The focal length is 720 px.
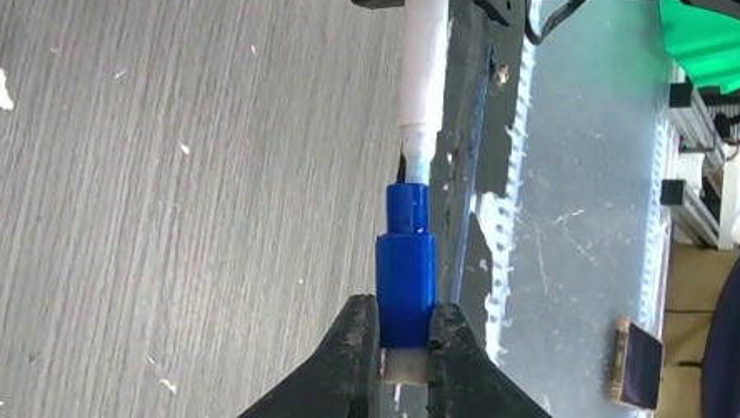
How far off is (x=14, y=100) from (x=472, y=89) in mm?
268

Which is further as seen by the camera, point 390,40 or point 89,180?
point 390,40

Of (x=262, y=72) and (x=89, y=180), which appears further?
(x=262, y=72)

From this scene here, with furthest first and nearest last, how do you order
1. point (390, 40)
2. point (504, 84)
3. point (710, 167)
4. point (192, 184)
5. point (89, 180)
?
point (710, 167)
point (504, 84)
point (390, 40)
point (192, 184)
point (89, 180)

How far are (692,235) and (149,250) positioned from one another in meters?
0.878

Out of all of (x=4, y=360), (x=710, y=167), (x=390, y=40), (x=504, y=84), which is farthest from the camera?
(x=710, y=167)

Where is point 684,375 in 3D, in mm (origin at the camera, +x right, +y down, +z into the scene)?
(426, 226, 946)

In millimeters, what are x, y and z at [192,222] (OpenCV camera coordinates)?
(-60, 5, 248)

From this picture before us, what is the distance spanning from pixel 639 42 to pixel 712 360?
0.476m

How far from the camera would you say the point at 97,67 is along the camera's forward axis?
0.712ft

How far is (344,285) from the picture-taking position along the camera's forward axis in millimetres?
320

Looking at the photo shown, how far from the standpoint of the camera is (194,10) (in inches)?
9.69

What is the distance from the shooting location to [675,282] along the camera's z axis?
0.982 m

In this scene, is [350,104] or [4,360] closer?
[4,360]

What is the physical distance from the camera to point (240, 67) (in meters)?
0.264

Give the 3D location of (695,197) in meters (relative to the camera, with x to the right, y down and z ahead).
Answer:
(0.390, -0.014, 0.838)

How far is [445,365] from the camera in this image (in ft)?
0.329

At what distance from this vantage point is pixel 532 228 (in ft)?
1.601

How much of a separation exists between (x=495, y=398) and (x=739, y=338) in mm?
963

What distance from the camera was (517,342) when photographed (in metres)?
0.472

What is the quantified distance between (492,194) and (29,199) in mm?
285

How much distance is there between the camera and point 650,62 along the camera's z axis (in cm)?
73.4

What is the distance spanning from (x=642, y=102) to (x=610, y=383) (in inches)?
11.10
